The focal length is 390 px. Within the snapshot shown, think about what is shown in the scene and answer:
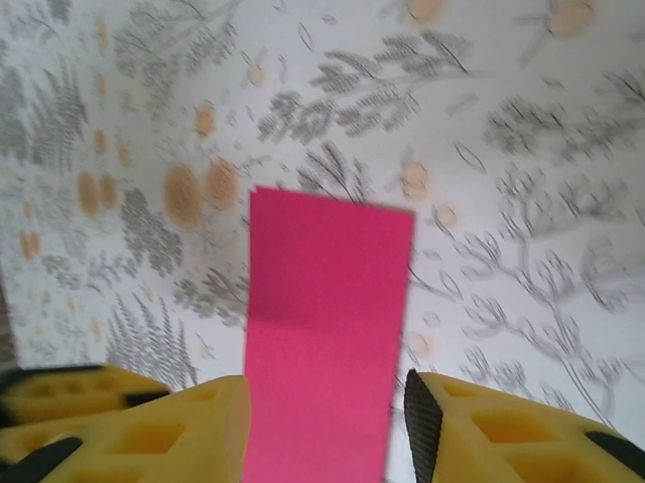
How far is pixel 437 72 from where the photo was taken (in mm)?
140

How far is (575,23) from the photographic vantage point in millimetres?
113

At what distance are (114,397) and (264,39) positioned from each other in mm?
177

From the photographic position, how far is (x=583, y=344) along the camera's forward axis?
12.5cm

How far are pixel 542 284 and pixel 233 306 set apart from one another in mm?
168

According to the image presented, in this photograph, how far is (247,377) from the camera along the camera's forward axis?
240 millimetres

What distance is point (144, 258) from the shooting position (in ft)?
0.970

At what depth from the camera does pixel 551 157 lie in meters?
0.122

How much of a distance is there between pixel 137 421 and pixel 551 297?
124 millimetres

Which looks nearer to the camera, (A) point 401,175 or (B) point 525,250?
(B) point 525,250

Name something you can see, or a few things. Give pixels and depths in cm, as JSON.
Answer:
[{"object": "paper", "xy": [328, 322], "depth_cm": 19.1}]

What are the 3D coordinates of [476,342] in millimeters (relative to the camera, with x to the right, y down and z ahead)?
(57, 38, 147)

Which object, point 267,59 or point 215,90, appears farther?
point 215,90

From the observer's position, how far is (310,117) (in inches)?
7.02

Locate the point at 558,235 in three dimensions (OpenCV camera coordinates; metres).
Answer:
(0.075, -0.002, 0.125)

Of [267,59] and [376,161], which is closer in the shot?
[376,161]

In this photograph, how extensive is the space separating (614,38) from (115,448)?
152mm

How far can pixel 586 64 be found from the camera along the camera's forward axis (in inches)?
4.46
